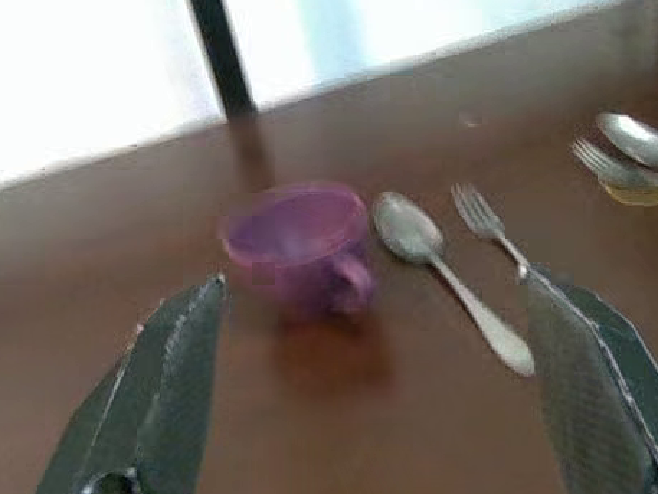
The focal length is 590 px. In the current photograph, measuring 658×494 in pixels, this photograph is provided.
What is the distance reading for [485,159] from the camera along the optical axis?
1.665ft

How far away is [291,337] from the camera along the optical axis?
14.49 inches

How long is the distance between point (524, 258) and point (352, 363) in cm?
13.5

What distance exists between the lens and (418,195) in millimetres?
480

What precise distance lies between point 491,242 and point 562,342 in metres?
0.320

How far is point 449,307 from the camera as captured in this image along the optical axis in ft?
1.190

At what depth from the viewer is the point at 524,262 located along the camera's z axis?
37.6cm

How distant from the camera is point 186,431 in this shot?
0.280 feet

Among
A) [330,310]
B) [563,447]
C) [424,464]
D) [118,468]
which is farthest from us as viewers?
[330,310]

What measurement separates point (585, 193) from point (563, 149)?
0.076 metres

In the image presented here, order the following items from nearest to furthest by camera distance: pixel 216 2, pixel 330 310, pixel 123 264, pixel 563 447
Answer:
1. pixel 563 447
2. pixel 330 310
3. pixel 123 264
4. pixel 216 2

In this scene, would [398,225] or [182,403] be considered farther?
[398,225]

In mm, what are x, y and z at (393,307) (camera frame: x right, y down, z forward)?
(41, 38, 373)

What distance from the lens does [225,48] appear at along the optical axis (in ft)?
2.710

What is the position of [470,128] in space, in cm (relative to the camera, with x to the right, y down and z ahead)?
(13.9, -11.6, 57.1)

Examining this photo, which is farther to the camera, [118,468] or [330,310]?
[330,310]

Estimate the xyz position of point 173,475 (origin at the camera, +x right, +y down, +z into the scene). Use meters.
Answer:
(-0.021, 0.030, 0.079)

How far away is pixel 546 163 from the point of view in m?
0.475

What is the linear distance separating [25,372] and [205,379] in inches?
14.70

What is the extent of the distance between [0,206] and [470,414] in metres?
0.617

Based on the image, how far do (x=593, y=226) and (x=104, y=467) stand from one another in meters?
0.386

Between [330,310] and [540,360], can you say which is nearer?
[540,360]

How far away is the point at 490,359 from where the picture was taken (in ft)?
1.058
